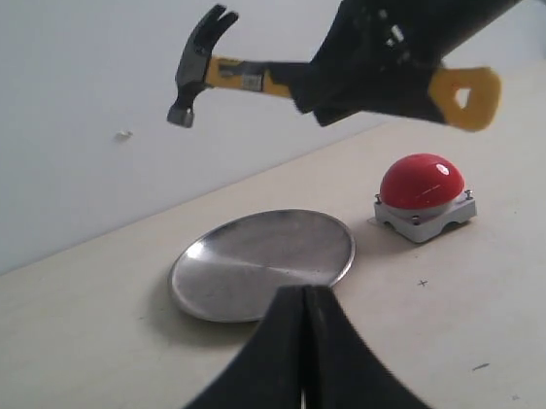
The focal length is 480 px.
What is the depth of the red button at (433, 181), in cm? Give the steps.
Physical size ≈ 8.6 cm
Opposite edges: (382, 181), (463, 181)
Size in the image = 463 − 382 = 81 px
Depth = focal length × physical size / size in the image = 480 × 8.6 / 81 = 51.0 cm
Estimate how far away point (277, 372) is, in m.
0.08
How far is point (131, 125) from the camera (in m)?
0.65
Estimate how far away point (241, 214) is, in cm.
65.6
